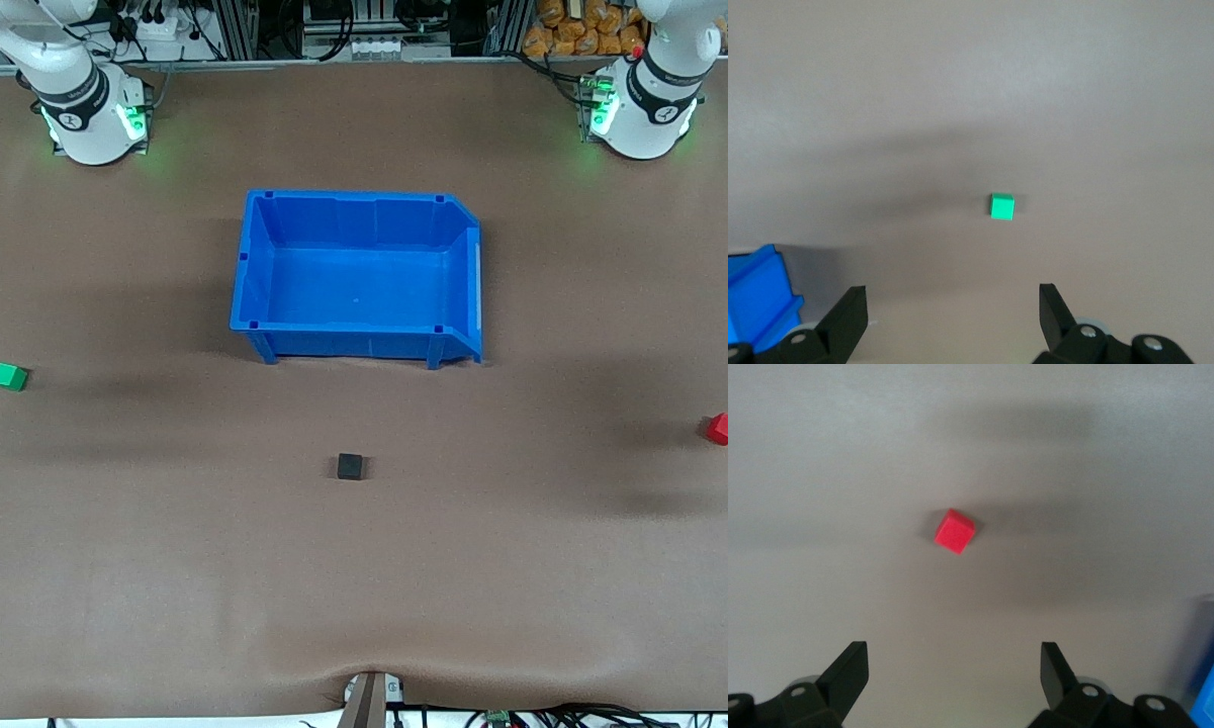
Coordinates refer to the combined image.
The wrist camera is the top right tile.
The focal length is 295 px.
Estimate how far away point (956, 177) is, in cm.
50.9
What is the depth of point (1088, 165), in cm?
49.6
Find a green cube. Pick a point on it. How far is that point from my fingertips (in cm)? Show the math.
Where the fingertips would meet: pixel (953, 289), depth ≈ 16.4 cm
Green cube: pixel (1001, 207), depth ≈ 49.9 cm
Forward = object depth - fingertip depth = 49.9 - 16.4 = 33.5 cm
Right of the fingertips ≈ 6.0 cm
Down from the fingertips ≈ -1.9 cm
Total distance = √(forward² + right² + down²) = √(33.5² + 6.0² + (-1.9)²) = 34.1 cm
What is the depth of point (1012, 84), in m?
0.462
